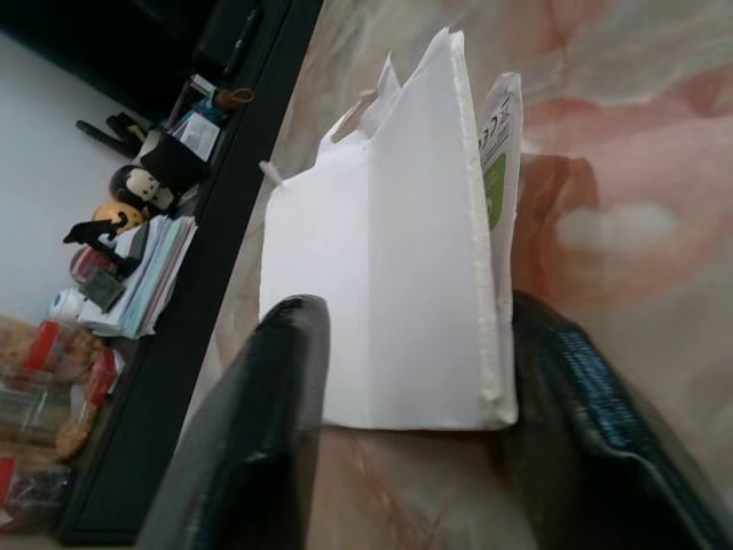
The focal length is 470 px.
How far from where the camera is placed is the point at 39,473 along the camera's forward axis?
0.813 metres

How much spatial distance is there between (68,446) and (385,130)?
95.5cm

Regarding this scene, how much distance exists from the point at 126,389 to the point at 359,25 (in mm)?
786

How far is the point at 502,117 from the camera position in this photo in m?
0.130

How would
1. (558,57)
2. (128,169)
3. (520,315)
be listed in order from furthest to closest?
1. (128,169)
2. (558,57)
3. (520,315)

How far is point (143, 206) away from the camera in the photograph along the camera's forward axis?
116.3 cm

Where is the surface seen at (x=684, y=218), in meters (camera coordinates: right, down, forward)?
(0.064, -0.011, 0.095)

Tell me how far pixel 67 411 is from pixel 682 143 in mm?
1040

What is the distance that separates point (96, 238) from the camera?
85.4 centimetres

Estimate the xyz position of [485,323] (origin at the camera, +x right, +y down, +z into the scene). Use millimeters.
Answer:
(22, 10, 88)

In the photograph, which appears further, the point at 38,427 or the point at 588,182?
the point at 38,427

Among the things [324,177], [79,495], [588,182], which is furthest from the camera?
[79,495]

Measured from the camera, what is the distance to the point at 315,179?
196 mm

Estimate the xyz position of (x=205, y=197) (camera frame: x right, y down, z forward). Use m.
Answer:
(-0.328, -0.150, 0.923)

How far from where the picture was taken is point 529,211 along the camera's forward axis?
122mm

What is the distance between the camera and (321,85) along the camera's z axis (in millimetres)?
291

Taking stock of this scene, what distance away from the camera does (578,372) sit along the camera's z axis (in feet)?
0.243

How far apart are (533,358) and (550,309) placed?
0.067ft

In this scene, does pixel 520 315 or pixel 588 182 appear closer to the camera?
pixel 520 315

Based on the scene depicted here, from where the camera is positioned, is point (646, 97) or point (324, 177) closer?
point (646, 97)

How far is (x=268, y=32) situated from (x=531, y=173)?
3.594 feet

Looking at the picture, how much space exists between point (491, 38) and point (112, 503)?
37.64 inches

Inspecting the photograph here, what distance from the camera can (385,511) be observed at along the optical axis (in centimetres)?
11.7
